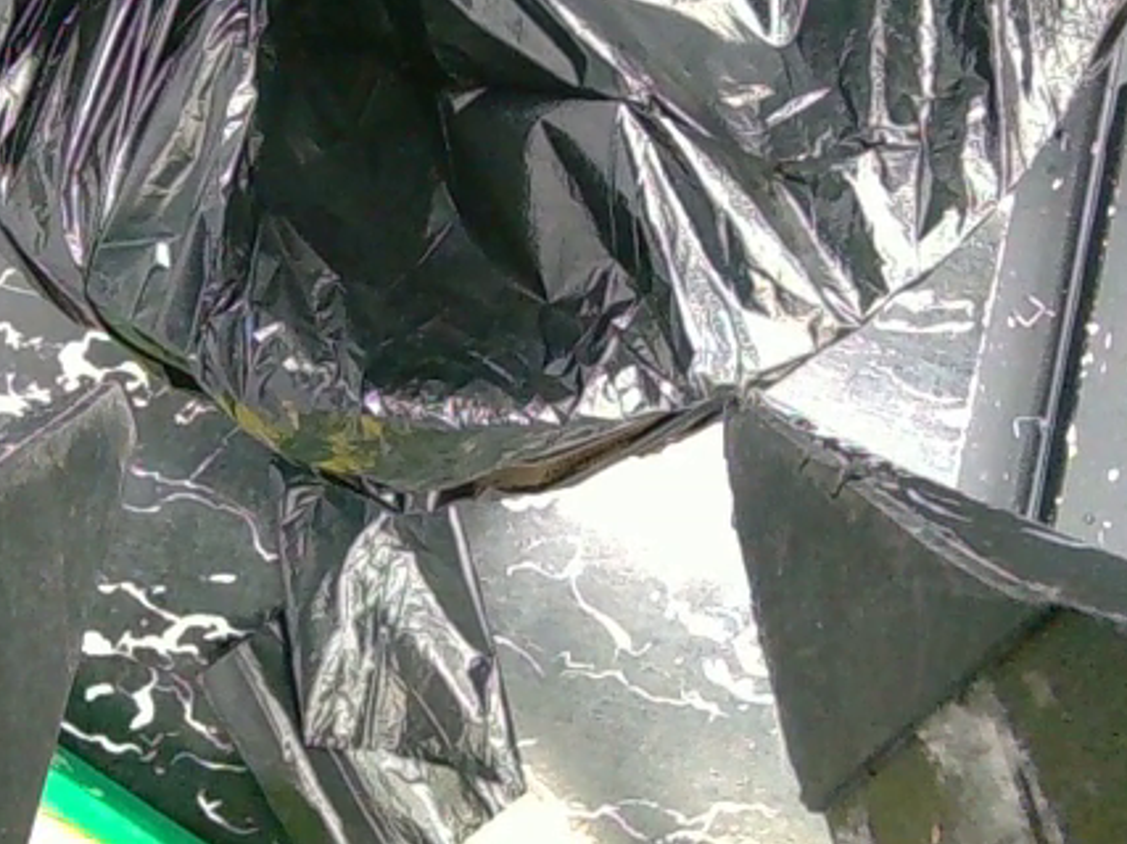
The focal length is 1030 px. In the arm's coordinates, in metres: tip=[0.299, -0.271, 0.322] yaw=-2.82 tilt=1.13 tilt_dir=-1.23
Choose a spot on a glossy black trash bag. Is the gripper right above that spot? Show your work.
Glossy black trash bag: at (471, 43)
Going straight down, the gripper lands at: (425, 436)
Gap right in the picture ~ 0.009 m
Gap up in the picture ~ 0.076 m
Picture right, in the arm's axes = (cos(yaw), sin(yaw)) = (cos(-2.82), sin(-2.82)) = (-0.949, -0.316)
Picture up, in the arm's axes = (-sin(yaw), cos(yaw)) = (0.316, -0.949)
Move = gap right * picture right + gap up * picture up = 0.009 * (-0.949, -0.316) + 0.076 * (0.316, -0.949) = (0.015, -0.075) m
New position = tip + move = (0.299, -0.271) + (0.015, -0.075) = (0.314, -0.346) m
Length of the move = sqrt(0.015**2 + (-0.075)**2) = 0.076 m
Lined up (within 0.02 m)? 0.076 >= 0.02, so no
